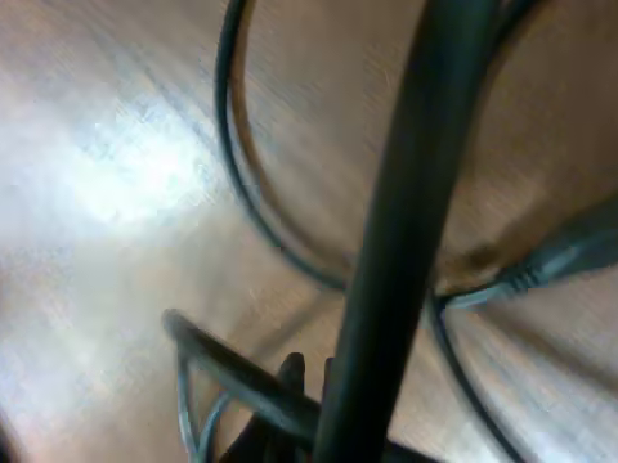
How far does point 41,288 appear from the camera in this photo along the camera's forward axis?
278 mm

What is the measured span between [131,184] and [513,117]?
0.18m

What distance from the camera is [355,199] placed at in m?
0.16

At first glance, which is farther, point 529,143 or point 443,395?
point 443,395

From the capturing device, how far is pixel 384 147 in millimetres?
148

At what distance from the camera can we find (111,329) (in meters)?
0.24

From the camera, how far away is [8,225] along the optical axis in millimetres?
291

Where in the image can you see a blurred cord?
(227, 126)

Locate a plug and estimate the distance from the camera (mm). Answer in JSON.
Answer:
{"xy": [607, 238], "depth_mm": 110}

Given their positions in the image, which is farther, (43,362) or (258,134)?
(43,362)

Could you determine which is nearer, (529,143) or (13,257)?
(529,143)

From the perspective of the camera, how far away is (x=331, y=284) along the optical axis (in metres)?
0.17

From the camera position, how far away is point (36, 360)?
11.56 inches

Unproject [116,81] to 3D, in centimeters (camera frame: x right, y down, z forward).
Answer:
(-9.9, -7.7, 21.6)

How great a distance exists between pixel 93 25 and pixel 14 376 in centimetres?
25.8

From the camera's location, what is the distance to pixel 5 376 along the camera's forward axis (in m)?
0.32

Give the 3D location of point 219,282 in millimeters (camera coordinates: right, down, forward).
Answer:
(-42, 24, 196)

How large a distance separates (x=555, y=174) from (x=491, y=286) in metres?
0.04

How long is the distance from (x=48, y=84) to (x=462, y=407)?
0.28 metres
